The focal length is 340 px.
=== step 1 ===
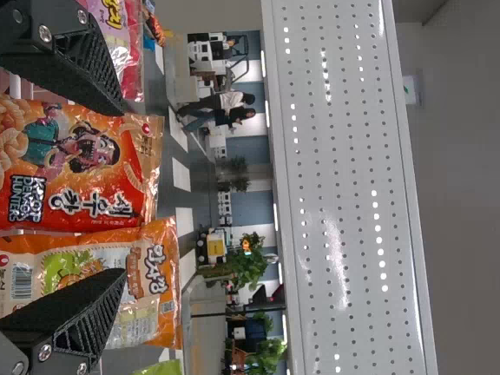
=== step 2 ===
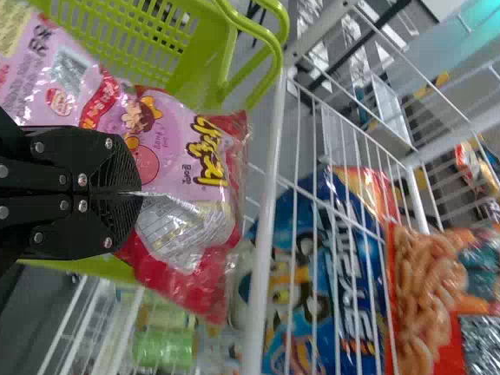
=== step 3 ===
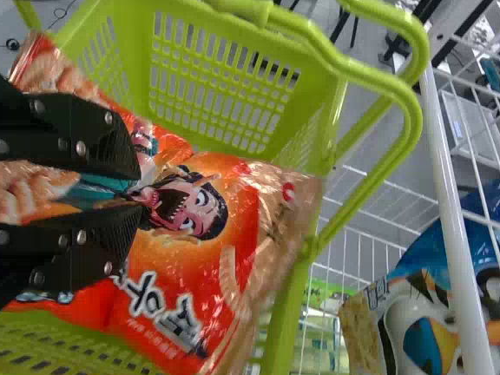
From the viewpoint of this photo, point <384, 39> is 2.47 metres away.
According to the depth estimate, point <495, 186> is 0.33 metres from the camera.
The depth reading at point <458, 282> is 0.17 metres.
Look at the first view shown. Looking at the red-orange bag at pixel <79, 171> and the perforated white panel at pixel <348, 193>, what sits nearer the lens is the red-orange bag.
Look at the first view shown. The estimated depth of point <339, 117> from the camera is 0.47 metres.
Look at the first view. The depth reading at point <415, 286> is 0.45 metres.
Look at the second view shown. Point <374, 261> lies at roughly 0.38 metres from the camera.
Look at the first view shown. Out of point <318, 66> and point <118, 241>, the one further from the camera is point <318, 66>.
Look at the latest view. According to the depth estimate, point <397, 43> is 2.34 metres from the camera.
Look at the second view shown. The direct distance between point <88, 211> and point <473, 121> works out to 0.48 metres.
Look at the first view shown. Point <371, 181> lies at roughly 0.46 metres from the camera.
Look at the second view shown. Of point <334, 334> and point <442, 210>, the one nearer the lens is point <334, 334>.
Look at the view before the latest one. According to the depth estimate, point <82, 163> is 0.13 metres from the camera.
